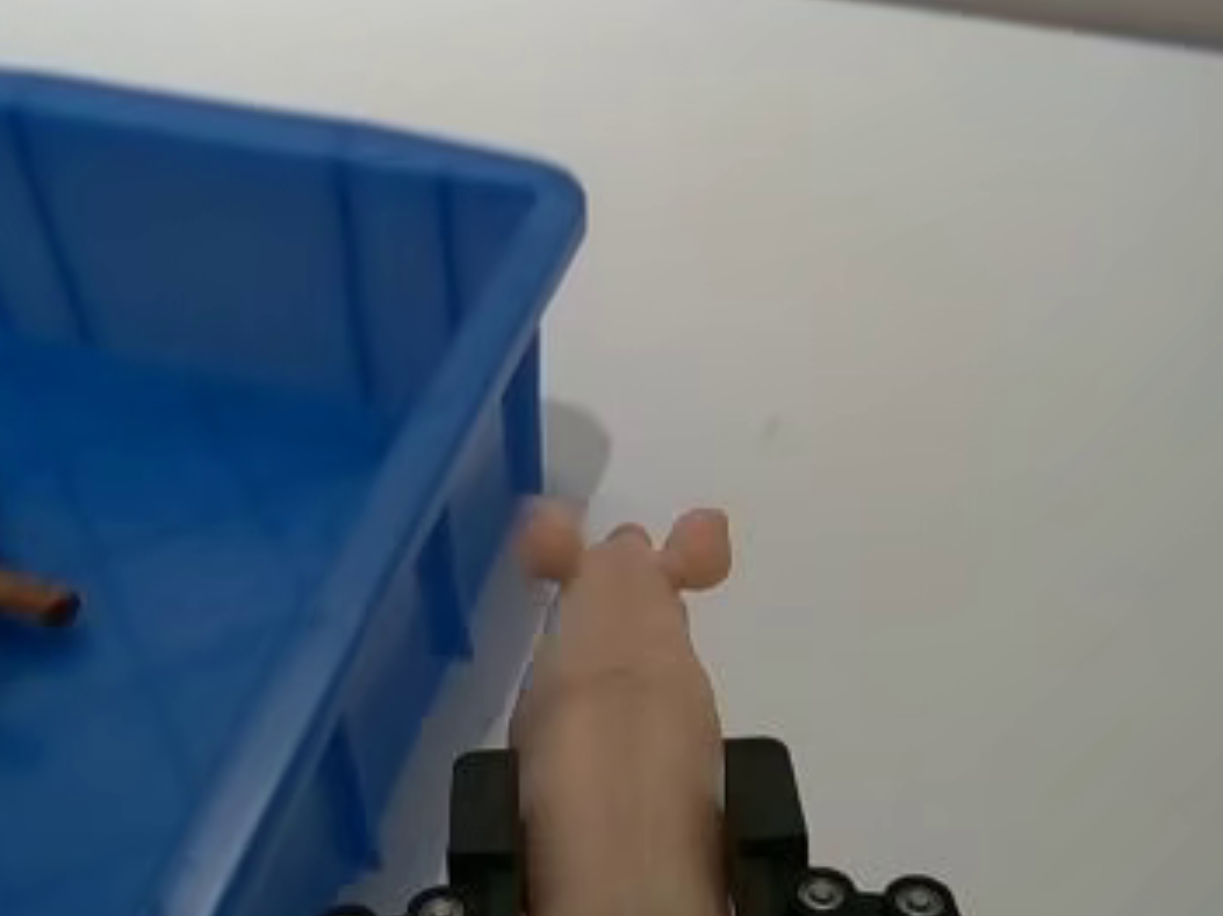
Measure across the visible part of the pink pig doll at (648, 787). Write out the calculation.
Real size ≈ 2.4 cm
Endpoints: (521, 791), (720, 786)
Apparent size = √((720 − 521)² + (791 − 786)²) = 199 px
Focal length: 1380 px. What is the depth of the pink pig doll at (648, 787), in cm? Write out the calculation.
Depth = focal length × real size / apparent size = 1380 × 2.4 / 199 = 16.6 cm
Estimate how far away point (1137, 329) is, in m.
0.352
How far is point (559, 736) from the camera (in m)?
0.168
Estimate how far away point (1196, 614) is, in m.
0.288
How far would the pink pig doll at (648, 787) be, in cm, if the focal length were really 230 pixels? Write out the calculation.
Depth = focal length × real size / apparent size = 230 × 2.4 / 199 = 2.8 cm
